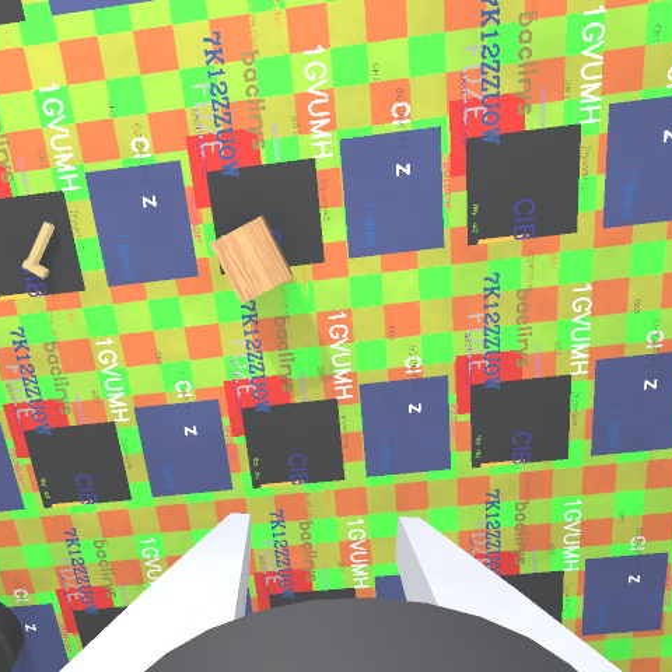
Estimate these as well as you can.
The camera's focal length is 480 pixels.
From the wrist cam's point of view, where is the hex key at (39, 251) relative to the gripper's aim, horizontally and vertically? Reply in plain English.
I'd say 16.7 centimetres to the left and 6.0 centimetres up.
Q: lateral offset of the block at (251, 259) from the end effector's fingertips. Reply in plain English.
Estimate: 3.1 centimetres to the left.
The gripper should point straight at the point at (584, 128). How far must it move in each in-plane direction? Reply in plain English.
Correction is 16.4 centimetres to the right and 13.2 centimetres up.
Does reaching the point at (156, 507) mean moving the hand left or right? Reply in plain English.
From what I can see, left.
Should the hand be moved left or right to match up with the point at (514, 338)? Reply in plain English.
Right!
